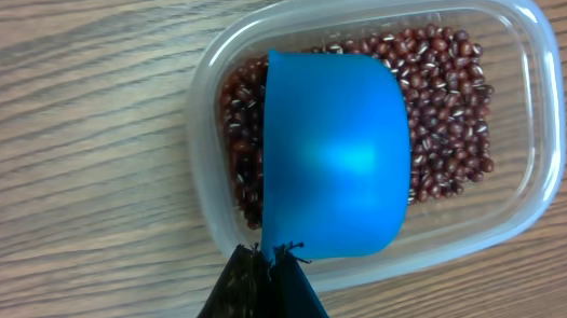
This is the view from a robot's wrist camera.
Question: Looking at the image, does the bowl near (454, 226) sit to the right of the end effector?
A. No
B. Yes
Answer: B

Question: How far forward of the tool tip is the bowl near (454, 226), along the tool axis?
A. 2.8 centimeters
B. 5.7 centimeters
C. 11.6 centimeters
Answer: C

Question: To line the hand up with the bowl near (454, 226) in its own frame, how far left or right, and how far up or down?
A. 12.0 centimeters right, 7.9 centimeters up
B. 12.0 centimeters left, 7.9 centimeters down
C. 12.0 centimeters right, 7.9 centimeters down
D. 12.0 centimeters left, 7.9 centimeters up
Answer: C

